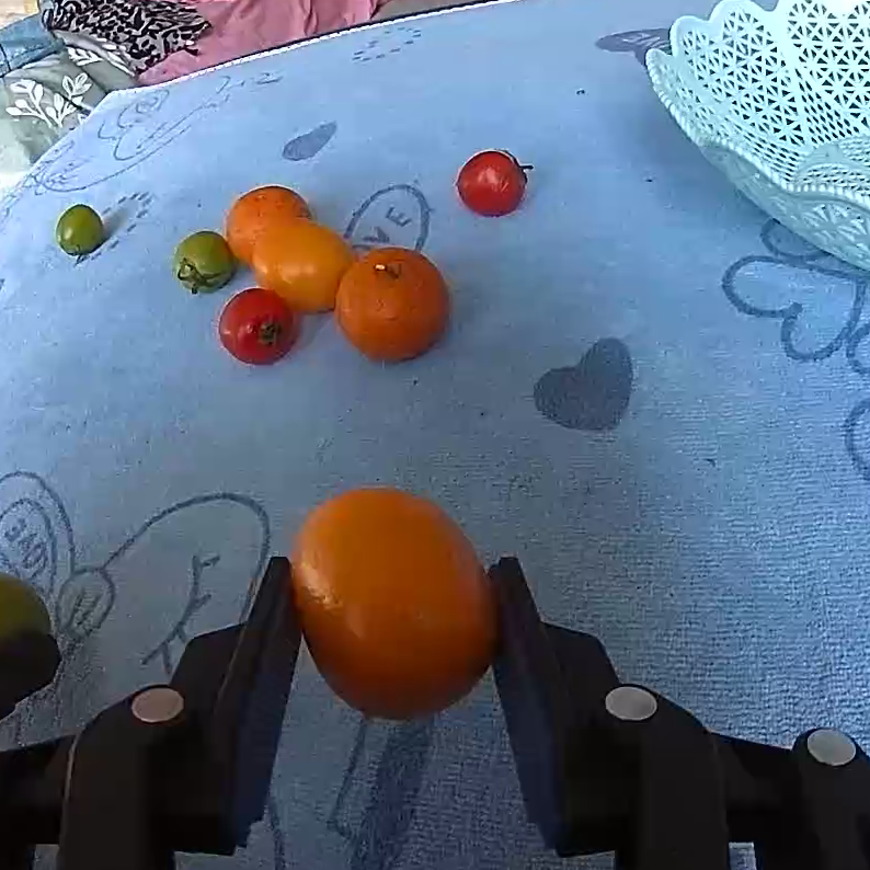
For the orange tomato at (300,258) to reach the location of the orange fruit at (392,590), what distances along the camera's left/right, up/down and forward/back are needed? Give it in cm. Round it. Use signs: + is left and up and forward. -3, -8, -15
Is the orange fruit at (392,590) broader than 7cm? no
